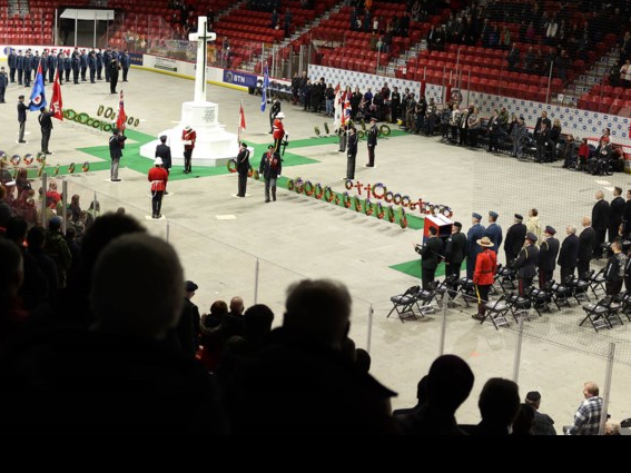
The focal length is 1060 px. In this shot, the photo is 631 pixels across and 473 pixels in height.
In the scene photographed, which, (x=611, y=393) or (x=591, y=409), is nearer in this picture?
(x=591, y=409)

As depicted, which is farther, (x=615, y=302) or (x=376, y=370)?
(x=615, y=302)

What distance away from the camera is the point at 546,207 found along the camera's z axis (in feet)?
72.2

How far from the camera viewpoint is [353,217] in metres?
20.0

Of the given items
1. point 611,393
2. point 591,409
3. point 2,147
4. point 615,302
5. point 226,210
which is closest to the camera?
point 591,409

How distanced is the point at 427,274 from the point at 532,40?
55.6 ft

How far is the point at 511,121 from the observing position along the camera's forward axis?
2749cm

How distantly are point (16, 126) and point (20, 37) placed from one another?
1527cm

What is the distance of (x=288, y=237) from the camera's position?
18284 millimetres

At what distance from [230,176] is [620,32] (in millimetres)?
12714

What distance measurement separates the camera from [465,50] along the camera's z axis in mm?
31534

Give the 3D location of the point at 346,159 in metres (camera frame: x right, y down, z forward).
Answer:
(0.74, -1.83, 25.29)

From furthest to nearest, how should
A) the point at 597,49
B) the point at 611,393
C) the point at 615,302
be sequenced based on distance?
the point at 597,49
the point at 615,302
the point at 611,393

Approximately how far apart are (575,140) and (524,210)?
561 cm

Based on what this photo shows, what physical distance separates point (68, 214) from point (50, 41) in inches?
1149

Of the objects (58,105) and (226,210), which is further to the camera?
(58,105)

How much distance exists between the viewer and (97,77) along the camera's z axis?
3627 centimetres

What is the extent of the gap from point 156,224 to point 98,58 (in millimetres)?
18856

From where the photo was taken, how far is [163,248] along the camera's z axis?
1800 mm

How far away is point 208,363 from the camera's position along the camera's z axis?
843 centimetres

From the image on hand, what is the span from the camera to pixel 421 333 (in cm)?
1360

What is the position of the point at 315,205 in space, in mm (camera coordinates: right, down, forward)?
(-2, -609, 20675)

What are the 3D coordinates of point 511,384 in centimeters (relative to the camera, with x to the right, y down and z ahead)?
(79, 59, 436)
